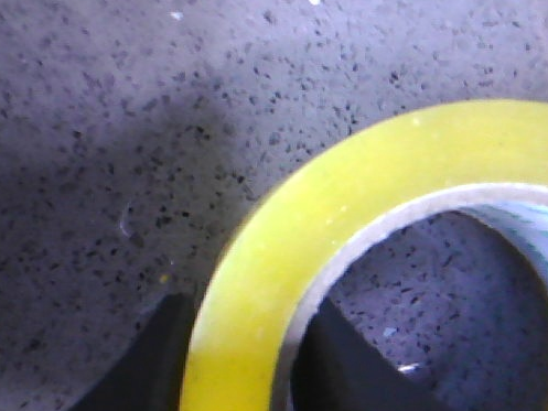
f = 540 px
**Question:** what is distance of the spot at pixel (85, 83) to the camera
**Answer:** 138 millimetres

**Question:** what is distance of the spot at pixel (477, 399) to the camera
**Answer:** 144 millimetres

**Question:** what is distance of the spot at pixel (139, 68) to the camera
**Answer:** 139 millimetres

**Question:** what is distance of the spot at pixel (138, 315) to the camera
**Answer:** 140 millimetres

**Question:** what is distance of the spot at pixel (417, 105) to the camera
**Answer:** 147 millimetres

**Question:** what is distance of the spot at pixel (92, 47) to the camera
**Answer:** 138 millimetres

**Question:** What's the distance between the spot at pixel (139, 68) and the spot at pixel (417, 105)?
**Answer:** 75 millimetres

**Question:** Roughly how far is the spot at pixel (477, 399) from the spot at pixel (138, 315) in the actual scene?
**Answer:** 90 millimetres

